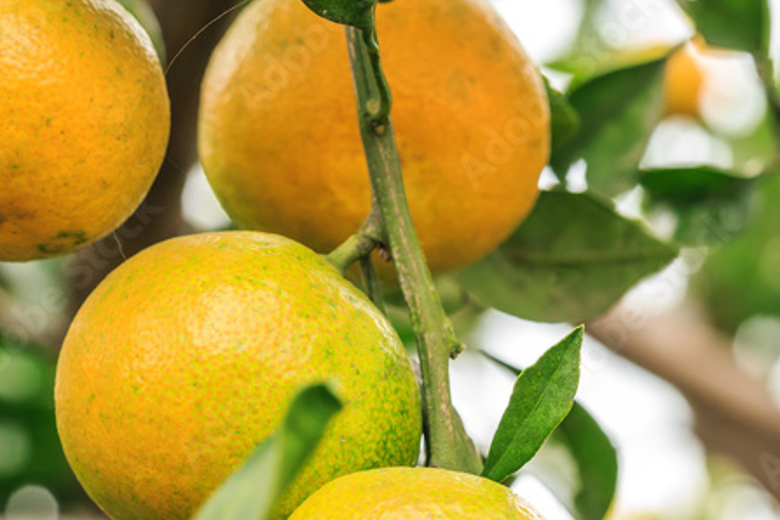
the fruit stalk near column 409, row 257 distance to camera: 42cm
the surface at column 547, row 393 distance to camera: 40cm
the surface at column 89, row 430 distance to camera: 41cm
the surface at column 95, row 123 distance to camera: 43cm
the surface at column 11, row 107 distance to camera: 42cm
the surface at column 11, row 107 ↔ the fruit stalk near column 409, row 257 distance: 9cm
